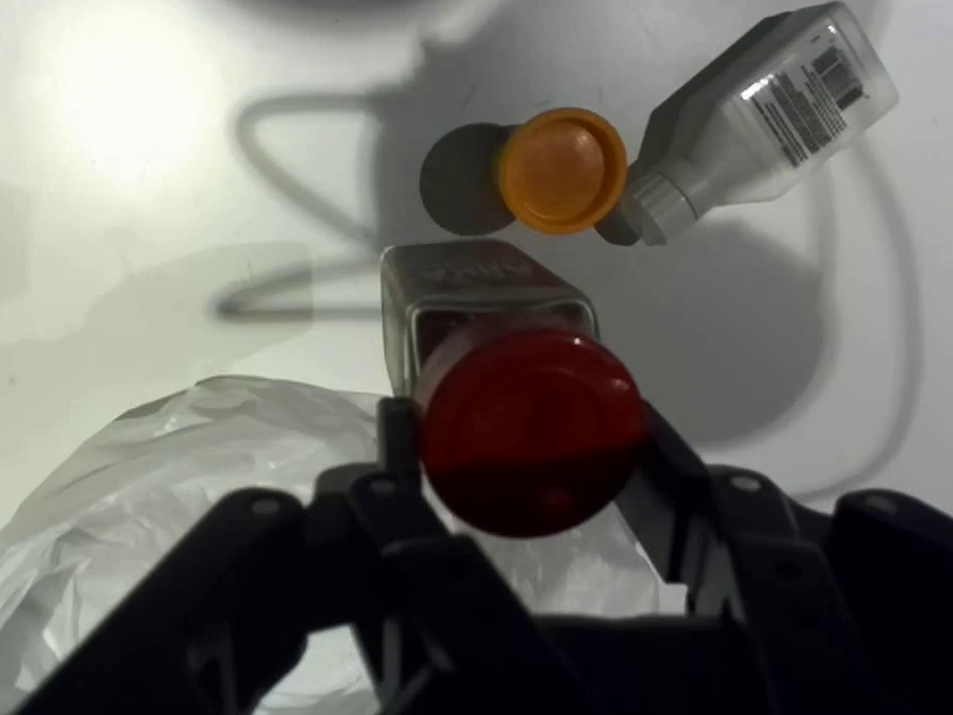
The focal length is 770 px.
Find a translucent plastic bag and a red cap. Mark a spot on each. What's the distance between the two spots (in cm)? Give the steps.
Translucent plastic bag: at (244, 432), depth ≈ 33.4 cm
Red cap: at (529, 401), depth ≈ 15.0 cm
Gap in the image plane ≈ 9.1 cm
Depth gap = 33.4 - 15.0 = 18.4 cm
Distance = √(gap in the image plane² + depth gap²) = √(9.1² + 18.4²) = 20.5 cm
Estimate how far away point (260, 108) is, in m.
0.34
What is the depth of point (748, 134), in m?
0.33
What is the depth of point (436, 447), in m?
0.15
